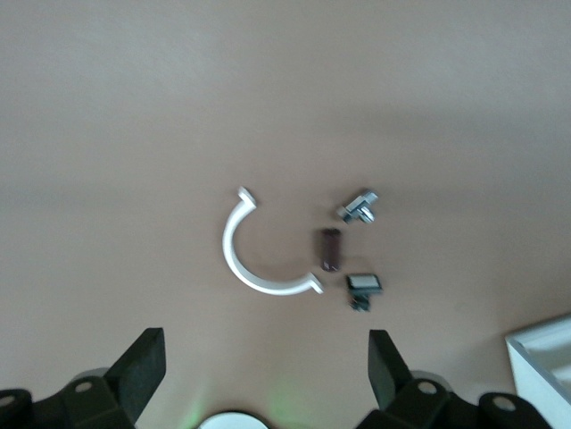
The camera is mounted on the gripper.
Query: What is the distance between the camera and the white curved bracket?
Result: ~0.535 m
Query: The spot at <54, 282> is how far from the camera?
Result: ~0.544 m
